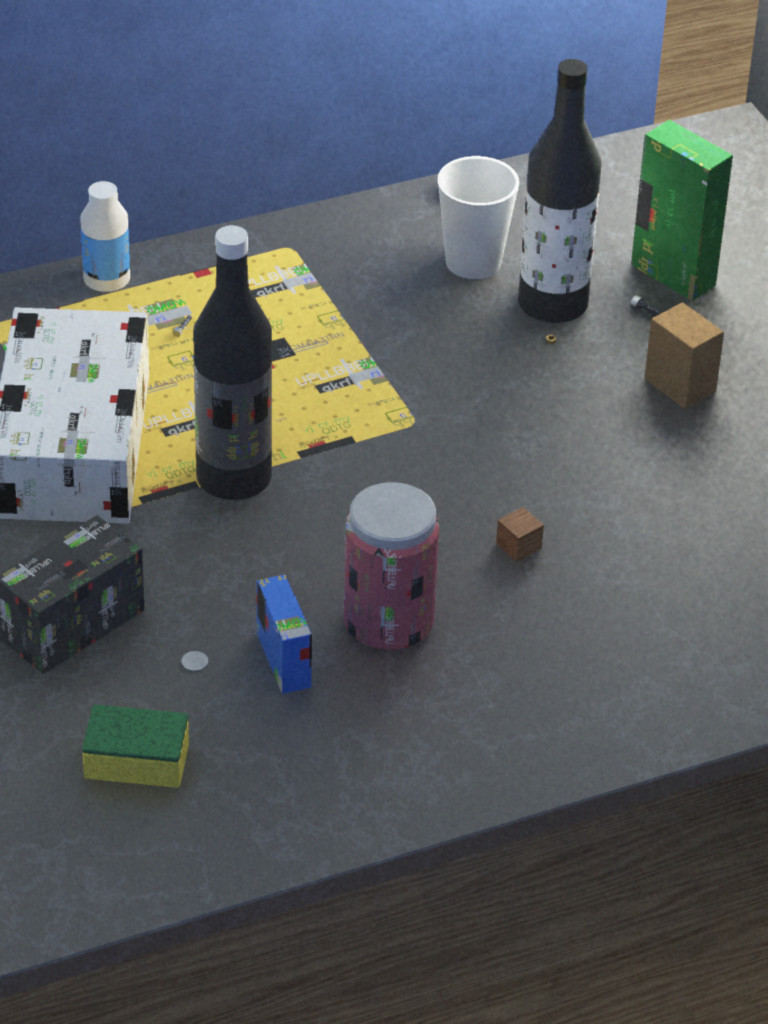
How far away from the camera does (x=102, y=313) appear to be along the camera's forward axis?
9.917 ft

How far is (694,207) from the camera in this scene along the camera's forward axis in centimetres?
312.3

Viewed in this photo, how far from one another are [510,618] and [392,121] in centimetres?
98.1

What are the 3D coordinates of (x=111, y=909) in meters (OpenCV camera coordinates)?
(-0.235, 0.343, 2.560)

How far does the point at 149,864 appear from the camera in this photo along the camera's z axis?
2598mm

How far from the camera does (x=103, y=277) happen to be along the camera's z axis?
10.403ft

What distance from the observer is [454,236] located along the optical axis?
3180 mm

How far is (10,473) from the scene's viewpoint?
287.5cm

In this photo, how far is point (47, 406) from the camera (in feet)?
9.561

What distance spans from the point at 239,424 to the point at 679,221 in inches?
22.62

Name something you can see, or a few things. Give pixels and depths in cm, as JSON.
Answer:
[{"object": "coin", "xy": [194, 661], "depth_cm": 277.9}]

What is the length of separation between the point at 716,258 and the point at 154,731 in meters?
0.905

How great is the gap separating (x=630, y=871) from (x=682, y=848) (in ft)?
0.237

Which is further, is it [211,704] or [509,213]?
[509,213]

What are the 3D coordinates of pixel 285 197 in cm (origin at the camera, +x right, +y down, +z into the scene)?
(-12.1, -38.5, 363.0)

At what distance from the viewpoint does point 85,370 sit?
116.38 inches

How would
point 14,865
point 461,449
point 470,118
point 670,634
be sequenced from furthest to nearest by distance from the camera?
1. point 470,118
2. point 461,449
3. point 670,634
4. point 14,865

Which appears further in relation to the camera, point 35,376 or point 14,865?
point 35,376
